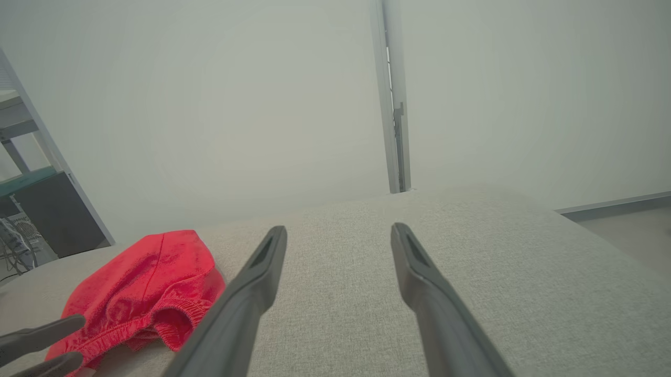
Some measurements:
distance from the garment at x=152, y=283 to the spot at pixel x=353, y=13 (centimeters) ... 69
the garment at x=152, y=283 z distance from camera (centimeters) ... 25
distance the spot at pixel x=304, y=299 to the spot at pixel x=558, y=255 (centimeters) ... 28
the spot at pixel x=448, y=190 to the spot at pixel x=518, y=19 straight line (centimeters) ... 51
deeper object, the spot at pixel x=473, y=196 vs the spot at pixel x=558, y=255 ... spot at pixel x=473, y=196
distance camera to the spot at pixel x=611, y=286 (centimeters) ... 23
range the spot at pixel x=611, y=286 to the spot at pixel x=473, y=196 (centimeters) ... 23
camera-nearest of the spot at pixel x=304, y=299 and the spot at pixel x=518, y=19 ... spot at pixel x=304, y=299
